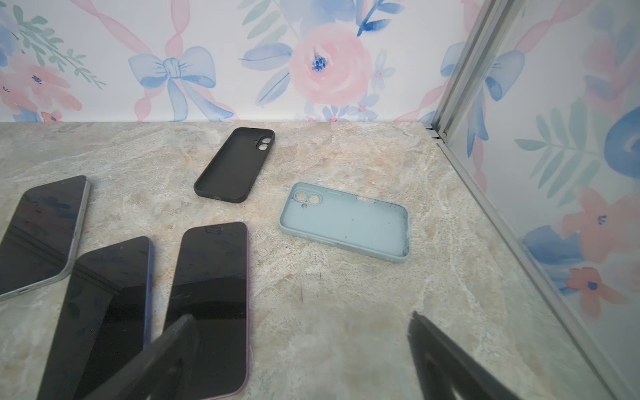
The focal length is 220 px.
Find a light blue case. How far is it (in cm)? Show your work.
Location: (346, 222)
Edge pixels: (284, 205), (408, 236)
Span in the image = sqrt((408 - 284)^2 + (236 - 205)^2) = 128 px
Actual span: about 15.1 cm
Distance from the camera = focal length * actual span / span in the image = 220 * 15.1 / 128 = 26.0 cm
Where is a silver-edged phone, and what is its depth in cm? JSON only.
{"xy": [37, 232], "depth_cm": 25.2}
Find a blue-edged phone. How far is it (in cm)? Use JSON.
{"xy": [103, 312], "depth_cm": 19.8}
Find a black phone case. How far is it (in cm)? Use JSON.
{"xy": [235, 164], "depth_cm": 33.0}
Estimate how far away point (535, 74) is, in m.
0.295
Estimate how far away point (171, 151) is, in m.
0.359
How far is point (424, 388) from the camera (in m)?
0.084
